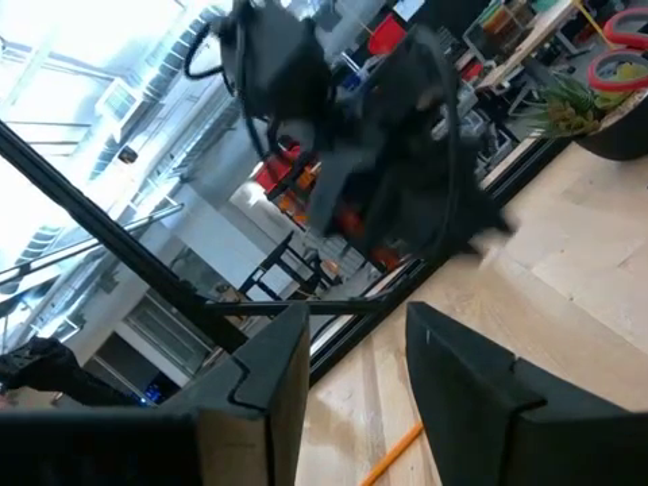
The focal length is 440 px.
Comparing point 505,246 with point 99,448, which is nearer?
point 99,448

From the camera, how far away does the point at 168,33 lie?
12.883ft

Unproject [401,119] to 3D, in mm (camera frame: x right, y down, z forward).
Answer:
(54, -87, 309)

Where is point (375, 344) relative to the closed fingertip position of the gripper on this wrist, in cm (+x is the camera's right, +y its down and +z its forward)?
(7.3, 14.0, 57.2)

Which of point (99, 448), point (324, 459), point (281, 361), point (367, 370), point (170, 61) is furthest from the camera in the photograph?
point (170, 61)

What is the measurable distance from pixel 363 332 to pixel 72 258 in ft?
14.525

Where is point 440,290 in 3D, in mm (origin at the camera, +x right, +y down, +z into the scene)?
(169, 70, 640)

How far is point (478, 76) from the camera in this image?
234.1 centimetres

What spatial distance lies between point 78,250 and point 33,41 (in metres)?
2.028

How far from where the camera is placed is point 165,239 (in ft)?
15.503

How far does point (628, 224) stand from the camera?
0.413m

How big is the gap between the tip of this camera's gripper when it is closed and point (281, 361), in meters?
0.039

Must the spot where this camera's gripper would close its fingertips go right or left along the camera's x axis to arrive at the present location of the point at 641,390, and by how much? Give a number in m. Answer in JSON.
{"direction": "right", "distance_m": 0.196}

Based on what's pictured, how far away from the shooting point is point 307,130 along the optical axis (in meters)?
0.335

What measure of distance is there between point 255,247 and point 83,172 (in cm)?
184.7

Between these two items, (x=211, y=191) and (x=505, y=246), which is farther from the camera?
(x=211, y=191)

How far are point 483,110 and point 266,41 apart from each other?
2.194m

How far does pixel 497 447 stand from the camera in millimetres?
61

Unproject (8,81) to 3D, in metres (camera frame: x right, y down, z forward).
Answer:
(-2.228, -1.139, 2.987)

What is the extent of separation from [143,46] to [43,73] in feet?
3.014

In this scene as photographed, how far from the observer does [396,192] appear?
0.911 ft

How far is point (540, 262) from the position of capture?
485 millimetres

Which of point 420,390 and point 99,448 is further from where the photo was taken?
point 420,390

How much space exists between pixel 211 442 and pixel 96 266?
4921 millimetres

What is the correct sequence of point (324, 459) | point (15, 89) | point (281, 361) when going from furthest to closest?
1. point (15, 89)
2. point (324, 459)
3. point (281, 361)

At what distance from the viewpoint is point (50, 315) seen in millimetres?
4310

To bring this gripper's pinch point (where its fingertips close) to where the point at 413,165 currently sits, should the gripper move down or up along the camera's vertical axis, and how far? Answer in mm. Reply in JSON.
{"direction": "up", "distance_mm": 68}
